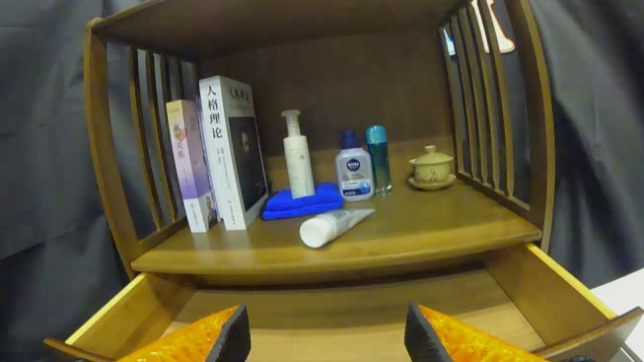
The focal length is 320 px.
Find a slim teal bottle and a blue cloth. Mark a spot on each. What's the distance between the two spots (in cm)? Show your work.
Slim teal bottle: at (375, 134), depth: about 56.1 cm
Blue cloth: at (282, 206), depth: about 52.4 cm
Difference in the image plane: about 21.2 cm
Depth difference = 56.1 - 52.4 = 3.7 cm
Distance = sqrt(difference in the image plane^2 + depth difference^2) = sqrt(21.2^2 + 3.7^2) = 21.5 cm
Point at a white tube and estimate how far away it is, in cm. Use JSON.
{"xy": [330, 223], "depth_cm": 38.2}
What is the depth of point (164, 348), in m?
0.095
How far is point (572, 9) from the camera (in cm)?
77.7
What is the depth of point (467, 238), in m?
0.342
